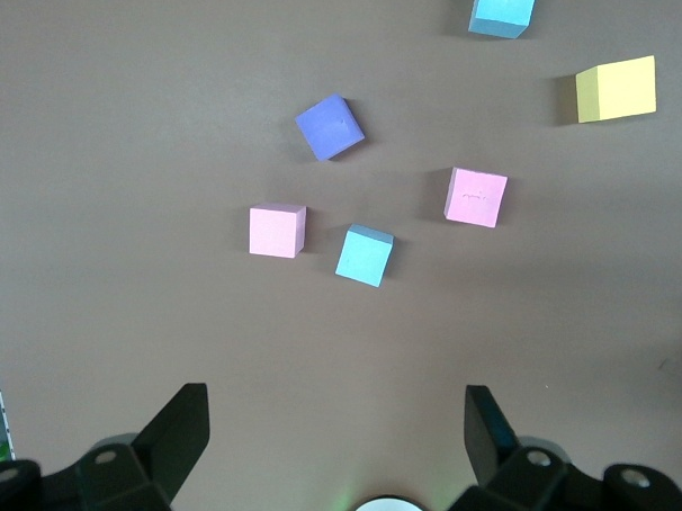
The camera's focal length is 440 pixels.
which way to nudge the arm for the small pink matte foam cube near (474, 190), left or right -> Right.
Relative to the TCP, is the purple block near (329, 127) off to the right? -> No.
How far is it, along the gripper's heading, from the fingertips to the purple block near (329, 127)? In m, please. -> 0.380 m.
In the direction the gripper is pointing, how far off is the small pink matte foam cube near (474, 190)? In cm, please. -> 37.5 cm.
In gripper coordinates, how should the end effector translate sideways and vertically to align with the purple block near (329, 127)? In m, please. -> Left 0.032 m, then up 0.172 m.
